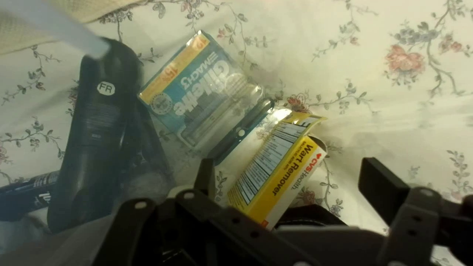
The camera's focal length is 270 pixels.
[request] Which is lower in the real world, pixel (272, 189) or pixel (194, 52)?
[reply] Pixel (194, 52)
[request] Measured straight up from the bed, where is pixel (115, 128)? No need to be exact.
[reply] 32 millimeters
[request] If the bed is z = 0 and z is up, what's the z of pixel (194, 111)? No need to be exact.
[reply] 33 millimeters
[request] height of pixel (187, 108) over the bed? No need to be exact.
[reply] 33 millimeters
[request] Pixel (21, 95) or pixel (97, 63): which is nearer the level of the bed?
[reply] Pixel (21, 95)
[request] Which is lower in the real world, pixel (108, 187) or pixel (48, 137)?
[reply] Pixel (48, 137)
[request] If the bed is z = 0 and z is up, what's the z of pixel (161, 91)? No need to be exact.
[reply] 36 millimeters
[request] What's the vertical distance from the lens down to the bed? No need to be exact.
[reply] 291 millimeters
